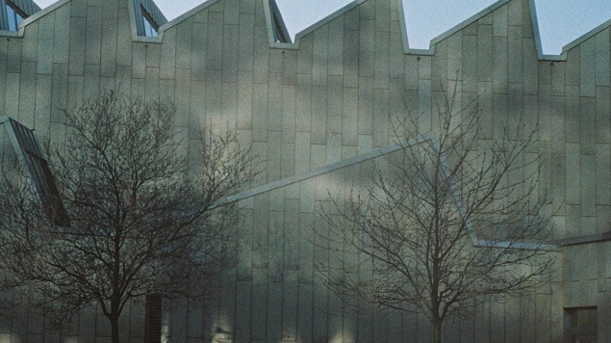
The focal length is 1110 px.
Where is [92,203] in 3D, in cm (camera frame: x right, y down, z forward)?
(-519, 79, 2683)

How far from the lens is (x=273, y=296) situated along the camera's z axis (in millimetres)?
29898

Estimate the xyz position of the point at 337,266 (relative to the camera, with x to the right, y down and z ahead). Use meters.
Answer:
(0.85, 2.56, 30.08)

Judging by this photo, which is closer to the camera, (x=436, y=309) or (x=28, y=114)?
(x=436, y=309)

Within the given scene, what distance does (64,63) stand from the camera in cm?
3652

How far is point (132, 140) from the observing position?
92.9ft

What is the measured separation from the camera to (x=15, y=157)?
3009 centimetres

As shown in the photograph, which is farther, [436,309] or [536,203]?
[536,203]

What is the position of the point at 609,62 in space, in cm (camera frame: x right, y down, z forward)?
(1034, -373, 3850)

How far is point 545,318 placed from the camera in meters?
31.6

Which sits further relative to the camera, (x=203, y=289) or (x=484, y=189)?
(x=484, y=189)

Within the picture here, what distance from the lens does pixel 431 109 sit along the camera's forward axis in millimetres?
37791

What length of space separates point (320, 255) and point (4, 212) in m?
8.51

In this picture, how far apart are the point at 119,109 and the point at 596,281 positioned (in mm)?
15037

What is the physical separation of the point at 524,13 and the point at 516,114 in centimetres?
346

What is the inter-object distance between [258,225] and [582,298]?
894 cm

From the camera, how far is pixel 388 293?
29298 millimetres

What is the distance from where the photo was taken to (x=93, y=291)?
1047 inches

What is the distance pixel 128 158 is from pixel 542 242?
46.9 feet

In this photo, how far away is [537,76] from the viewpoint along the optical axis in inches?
1503

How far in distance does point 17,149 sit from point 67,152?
344 cm
